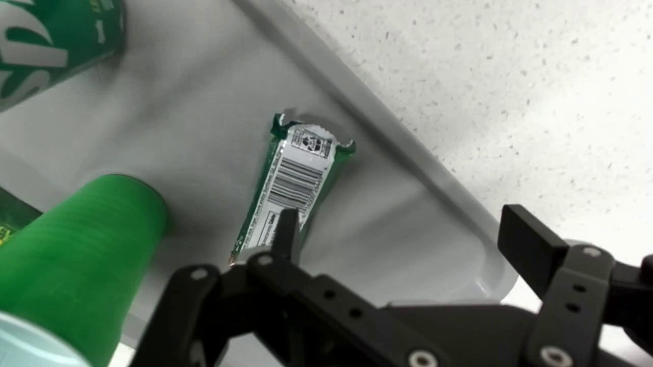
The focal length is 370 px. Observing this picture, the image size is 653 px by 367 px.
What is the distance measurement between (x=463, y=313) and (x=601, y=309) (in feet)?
0.09

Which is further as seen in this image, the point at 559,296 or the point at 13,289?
the point at 13,289

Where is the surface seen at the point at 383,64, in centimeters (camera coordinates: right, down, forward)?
(3.0, -6.4, 20.7)

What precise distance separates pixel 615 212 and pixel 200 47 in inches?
11.44

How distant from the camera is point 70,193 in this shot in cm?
25.7

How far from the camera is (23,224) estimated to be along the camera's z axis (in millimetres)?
253

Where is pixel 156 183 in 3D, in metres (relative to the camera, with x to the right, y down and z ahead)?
(-0.116, 0.003, 0.251)

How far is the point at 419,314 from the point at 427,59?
0.507 ft

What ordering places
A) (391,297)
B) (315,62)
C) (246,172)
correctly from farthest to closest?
(391,297) → (246,172) → (315,62)

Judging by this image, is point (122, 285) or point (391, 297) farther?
point (391, 297)

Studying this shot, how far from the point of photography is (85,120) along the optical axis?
8.90 inches

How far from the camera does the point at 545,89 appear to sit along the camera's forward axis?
0.21 metres

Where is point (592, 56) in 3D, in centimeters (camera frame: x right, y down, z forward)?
(14.3, -6.7, 20.2)

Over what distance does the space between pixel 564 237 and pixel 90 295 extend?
300 mm

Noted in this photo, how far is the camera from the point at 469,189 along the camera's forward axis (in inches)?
9.92

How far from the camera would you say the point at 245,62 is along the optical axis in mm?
205

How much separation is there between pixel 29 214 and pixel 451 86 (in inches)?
11.56

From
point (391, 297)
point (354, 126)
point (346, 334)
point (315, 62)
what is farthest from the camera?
point (391, 297)

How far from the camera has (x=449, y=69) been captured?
8.18 inches

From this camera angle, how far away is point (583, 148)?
233 mm

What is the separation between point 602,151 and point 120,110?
29.7cm

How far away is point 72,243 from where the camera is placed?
0.607 ft

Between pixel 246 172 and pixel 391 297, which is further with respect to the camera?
pixel 391 297
